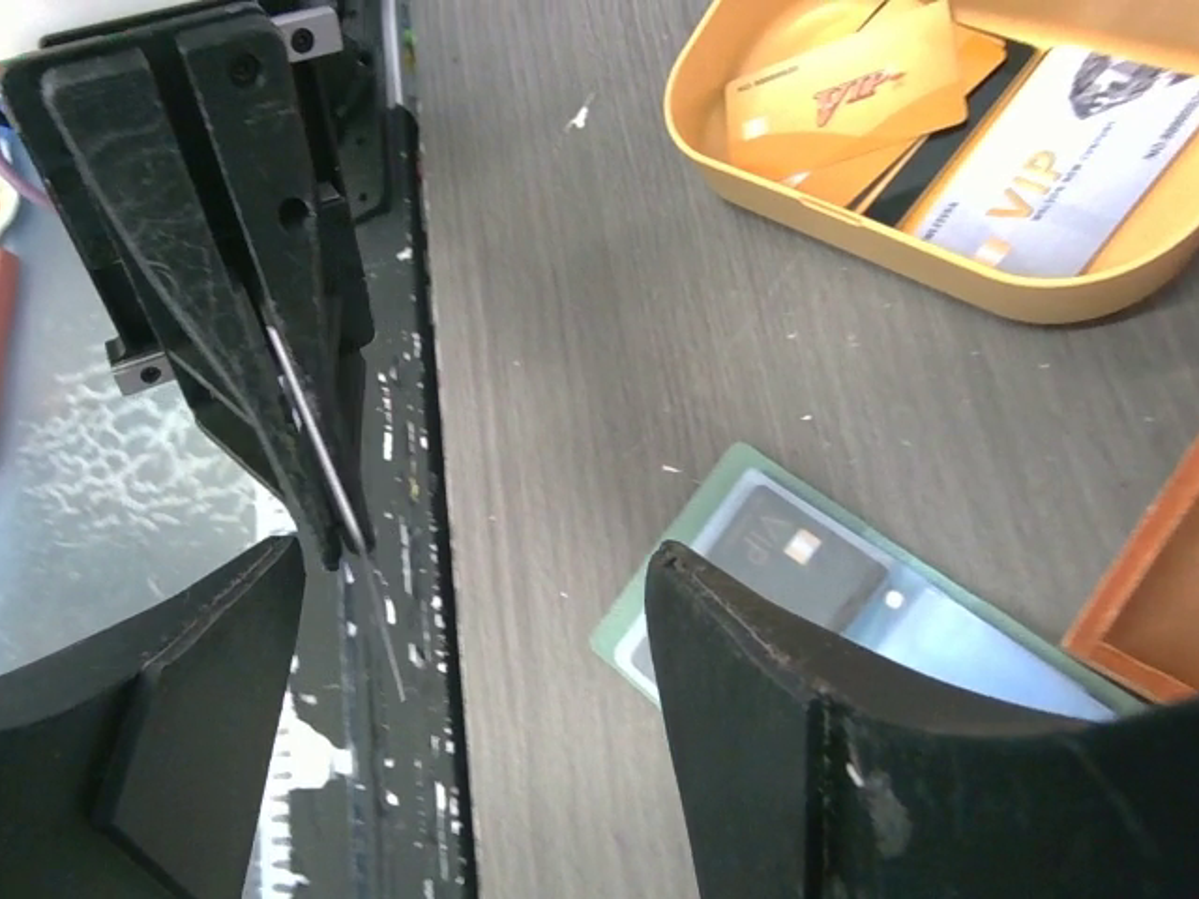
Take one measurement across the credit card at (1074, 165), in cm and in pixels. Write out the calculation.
Physical size: about 5.5 cm
Opposite edges: (1006, 108), (1128, 210)
Size in the image = sqrt((1128 - 1006)^2 + (210 - 108)^2) = 159 px
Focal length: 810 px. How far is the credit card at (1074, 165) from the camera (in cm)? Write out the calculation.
Distance from the camera = focal length * physical size / size in the image = 810 * 5.5 / 159 = 28.0 cm
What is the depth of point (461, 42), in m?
0.47
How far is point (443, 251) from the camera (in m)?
0.44
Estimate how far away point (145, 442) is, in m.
0.56
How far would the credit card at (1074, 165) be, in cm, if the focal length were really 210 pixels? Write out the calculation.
Distance from the camera = focal length * physical size / size in the image = 210 * 5.5 / 159 = 7.3 cm
